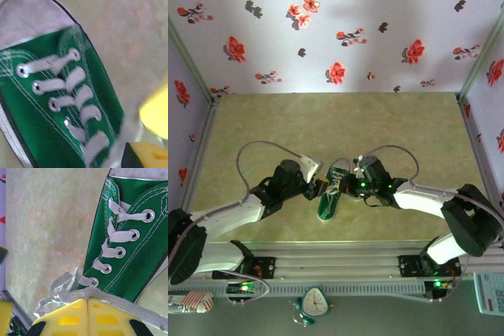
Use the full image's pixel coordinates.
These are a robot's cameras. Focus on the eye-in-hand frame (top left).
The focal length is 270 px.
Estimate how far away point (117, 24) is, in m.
0.269
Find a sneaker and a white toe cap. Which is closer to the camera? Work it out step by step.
Sneaker: pixel (52, 123), depth ≈ 18.3 cm
White toe cap: pixel (28, 16), depth ≈ 21.2 cm
Compare the depths: 18.3 < 21.2
Closer: sneaker
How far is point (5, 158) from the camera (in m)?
0.195
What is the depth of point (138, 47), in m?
0.257
